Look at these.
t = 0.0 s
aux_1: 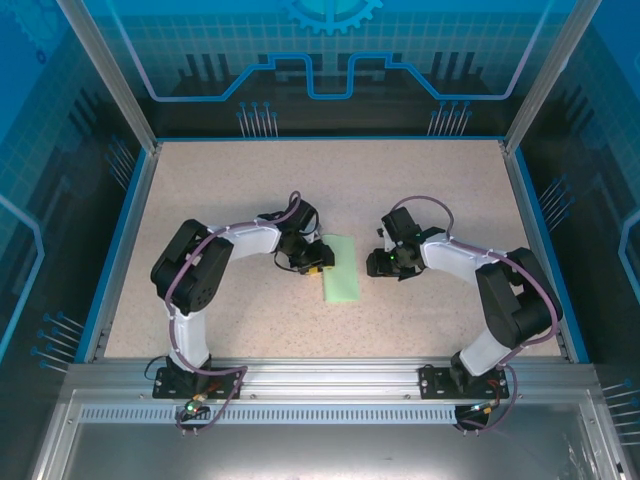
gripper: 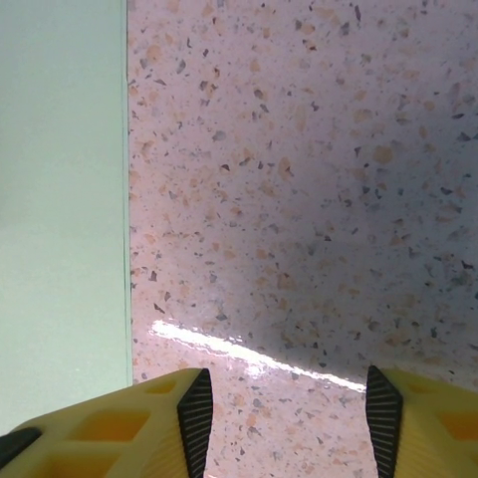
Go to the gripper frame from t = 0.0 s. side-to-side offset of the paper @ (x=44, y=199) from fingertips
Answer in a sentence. The left/right gap between the gripper fingers and the paper @ (x=44, y=199) measures 78mm to the left.
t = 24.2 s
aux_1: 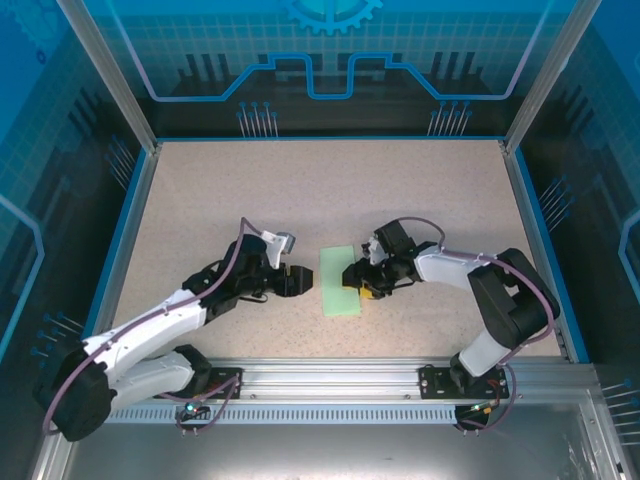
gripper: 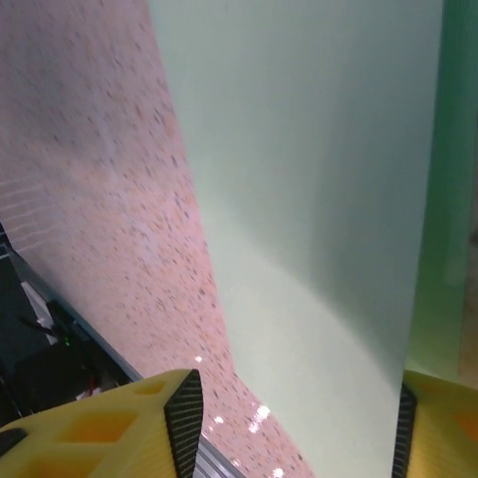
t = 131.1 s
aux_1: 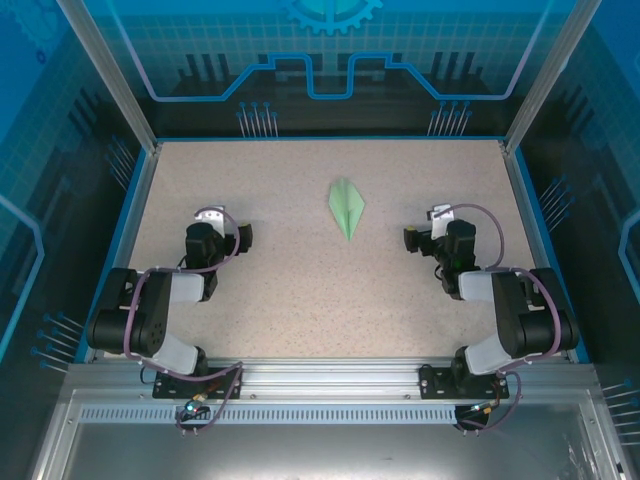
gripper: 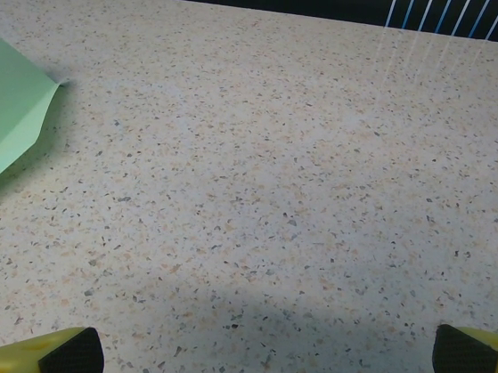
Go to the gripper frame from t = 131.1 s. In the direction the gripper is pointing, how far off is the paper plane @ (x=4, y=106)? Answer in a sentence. The forward distance from the fingertips along the gripper's axis to the paper plane @ (x=4, y=106) is 179mm.
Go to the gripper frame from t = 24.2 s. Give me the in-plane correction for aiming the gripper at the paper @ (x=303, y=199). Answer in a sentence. For the TCP to aim directly at the paper @ (x=303, y=199), the required in-plane correction is 4mm to the right and 35mm up.
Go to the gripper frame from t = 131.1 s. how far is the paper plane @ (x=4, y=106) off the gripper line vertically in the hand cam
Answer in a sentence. Aligning the fingers with the paper plane @ (x=4, y=106), as seen in the wrist camera, takes a vertical move of 35mm up.
